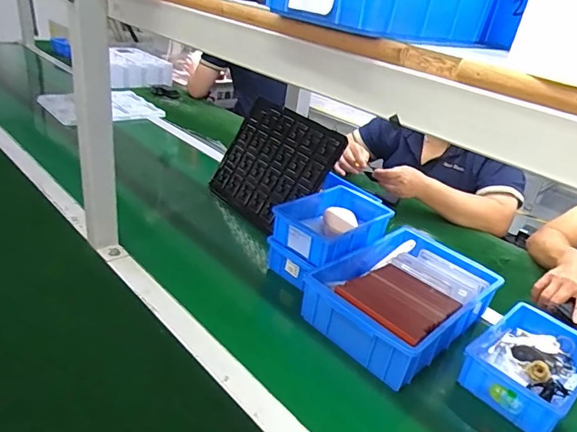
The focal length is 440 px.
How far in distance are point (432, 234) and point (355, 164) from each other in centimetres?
25.3

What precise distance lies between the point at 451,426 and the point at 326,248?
1.127 feet

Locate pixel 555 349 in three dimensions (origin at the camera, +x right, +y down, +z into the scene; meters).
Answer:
(0.412, 0.207, 0.673)

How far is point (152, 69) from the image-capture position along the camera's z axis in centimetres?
186.0

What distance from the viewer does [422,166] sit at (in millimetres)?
1272

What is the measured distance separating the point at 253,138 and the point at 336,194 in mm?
279

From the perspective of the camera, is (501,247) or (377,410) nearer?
(377,410)

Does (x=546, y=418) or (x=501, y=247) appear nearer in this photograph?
(x=546, y=418)

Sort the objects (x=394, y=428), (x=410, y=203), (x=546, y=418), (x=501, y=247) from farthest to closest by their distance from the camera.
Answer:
(x=410, y=203) → (x=501, y=247) → (x=394, y=428) → (x=546, y=418)

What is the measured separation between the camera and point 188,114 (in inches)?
60.38

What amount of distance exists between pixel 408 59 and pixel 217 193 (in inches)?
31.60

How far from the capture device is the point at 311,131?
0.937m

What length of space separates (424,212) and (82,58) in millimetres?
871

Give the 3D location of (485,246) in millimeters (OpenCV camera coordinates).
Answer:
(452, 70, 1009)

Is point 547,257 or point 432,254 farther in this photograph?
point 547,257

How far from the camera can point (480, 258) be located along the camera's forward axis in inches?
37.64

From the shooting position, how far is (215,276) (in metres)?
0.871

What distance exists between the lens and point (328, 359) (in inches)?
32.81

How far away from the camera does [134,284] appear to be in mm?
723

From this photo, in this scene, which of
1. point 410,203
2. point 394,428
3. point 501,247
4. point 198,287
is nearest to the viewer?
point 394,428

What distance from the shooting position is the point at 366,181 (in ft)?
3.860

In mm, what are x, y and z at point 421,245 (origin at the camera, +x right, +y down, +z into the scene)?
(252, 56, 833)

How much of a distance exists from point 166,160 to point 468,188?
6.615 ft
